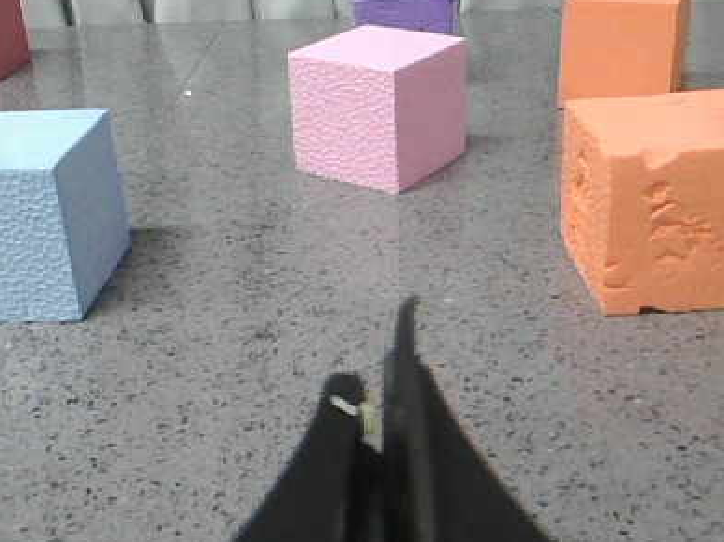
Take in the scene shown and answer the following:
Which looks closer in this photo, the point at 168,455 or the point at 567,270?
the point at 168,455

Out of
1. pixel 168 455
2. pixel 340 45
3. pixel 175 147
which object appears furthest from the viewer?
pixel 175 147

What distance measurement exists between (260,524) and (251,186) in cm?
35.9

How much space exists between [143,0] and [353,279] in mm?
503

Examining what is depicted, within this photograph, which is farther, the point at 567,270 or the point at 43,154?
the point at 567,270

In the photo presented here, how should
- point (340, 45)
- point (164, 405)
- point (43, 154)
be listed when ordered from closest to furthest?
point (164, 405), point (43, 154), point (340, 45)

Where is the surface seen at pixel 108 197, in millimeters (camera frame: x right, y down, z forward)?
(-99, -29, 358)

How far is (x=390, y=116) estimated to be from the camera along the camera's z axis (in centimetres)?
40.0

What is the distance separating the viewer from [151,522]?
0.24 metres

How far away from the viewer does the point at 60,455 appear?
26.7cm

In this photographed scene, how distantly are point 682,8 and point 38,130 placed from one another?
1.100 ft

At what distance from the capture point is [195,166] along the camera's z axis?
46.0 centimetres

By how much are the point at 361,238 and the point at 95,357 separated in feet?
0.39

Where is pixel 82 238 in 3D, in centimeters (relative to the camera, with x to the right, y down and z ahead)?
(-10.1, -1.2, 33.1)

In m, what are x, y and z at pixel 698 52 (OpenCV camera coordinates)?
(0.225, -0.145, 0.602)

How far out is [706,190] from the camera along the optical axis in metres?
0.30

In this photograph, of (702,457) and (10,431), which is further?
(10,431)

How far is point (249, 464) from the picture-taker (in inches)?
10.22

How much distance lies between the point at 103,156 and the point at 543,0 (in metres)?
0.49

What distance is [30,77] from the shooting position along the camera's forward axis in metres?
0.62

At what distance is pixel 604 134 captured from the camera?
12.13 inches

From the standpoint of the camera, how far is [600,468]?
9.94 inches

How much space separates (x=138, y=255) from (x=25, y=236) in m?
0.07
